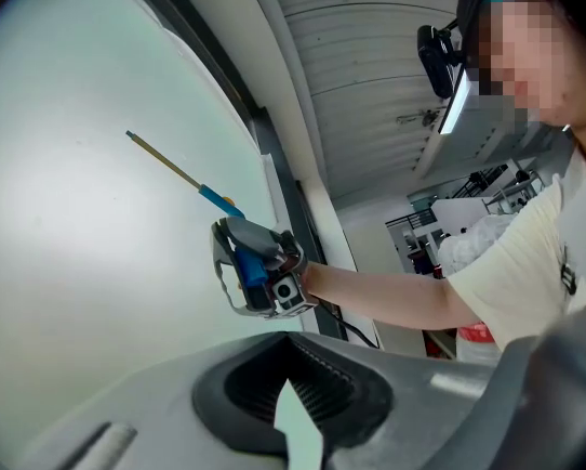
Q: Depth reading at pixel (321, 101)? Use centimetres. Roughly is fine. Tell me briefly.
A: 130cm, roughly.
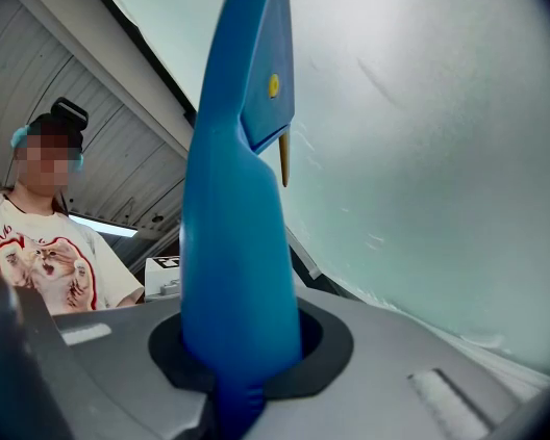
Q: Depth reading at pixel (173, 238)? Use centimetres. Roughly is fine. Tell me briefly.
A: 297cm, roughly.
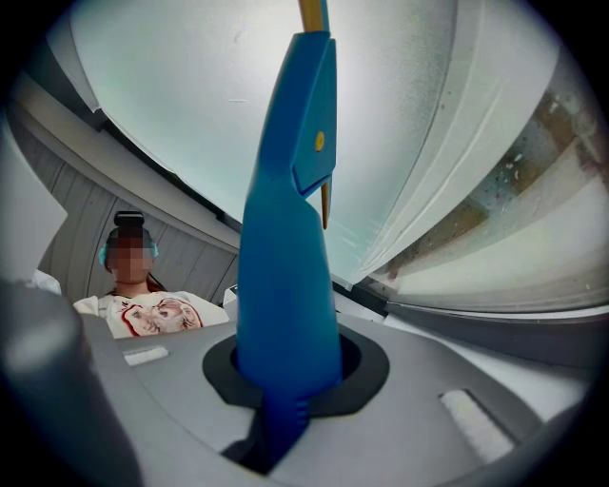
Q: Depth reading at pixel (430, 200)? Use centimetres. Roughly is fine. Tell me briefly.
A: 10cm, roughly.
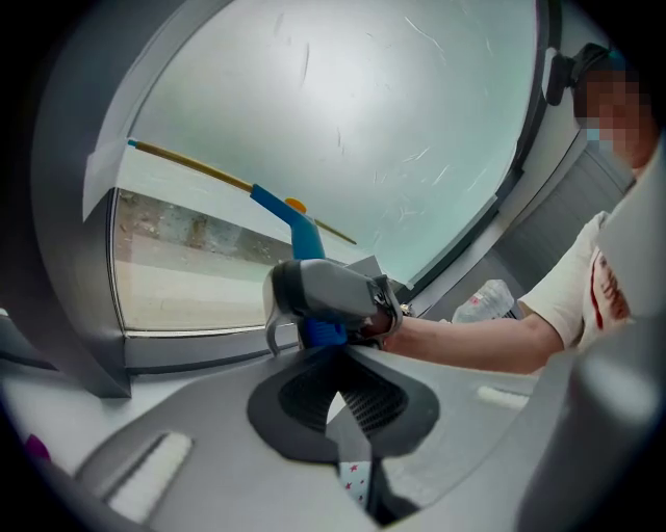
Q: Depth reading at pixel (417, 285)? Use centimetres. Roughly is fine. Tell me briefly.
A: 135cm, roughly.
